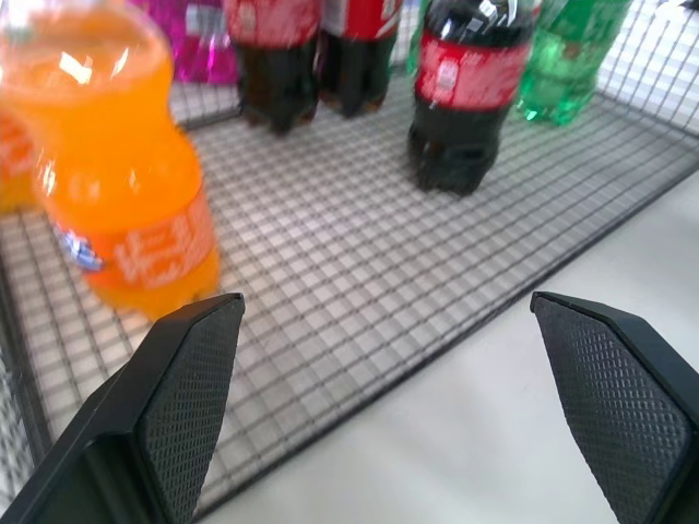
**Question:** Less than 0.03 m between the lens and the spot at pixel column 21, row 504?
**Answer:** No.

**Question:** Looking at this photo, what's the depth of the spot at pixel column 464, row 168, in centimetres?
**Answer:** Around 27.3 cm.

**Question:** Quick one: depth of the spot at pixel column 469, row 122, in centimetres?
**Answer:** Roughly 25.0 cm from the viewpoint.

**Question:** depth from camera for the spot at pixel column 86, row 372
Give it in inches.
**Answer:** That's 7.8 in.

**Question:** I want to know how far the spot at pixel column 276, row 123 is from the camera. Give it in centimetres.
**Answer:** The spot at pixel column 276, row 123 sits about 31.8 cm away.

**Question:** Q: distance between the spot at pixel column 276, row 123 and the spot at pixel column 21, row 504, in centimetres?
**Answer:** It's about 29.9 cm.

